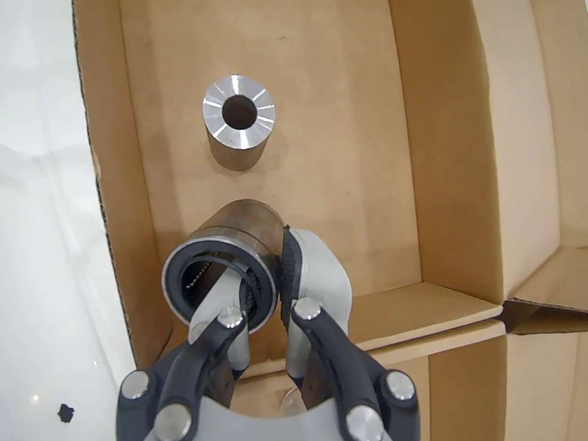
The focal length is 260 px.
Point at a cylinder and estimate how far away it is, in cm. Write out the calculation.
Position in the image: (238, 108)
Endpoints: (204, 122), (274, 122)
Apparent span = 274 - 204 = 70 px
Actual span ≈ 3.5 cm
Distance from the camera = focal length × actual span / apparent span = 260 × 3.5 / 70 = 13.0 cm
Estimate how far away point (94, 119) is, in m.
0.115
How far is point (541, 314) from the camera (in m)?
0.140
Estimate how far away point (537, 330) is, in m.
0.141
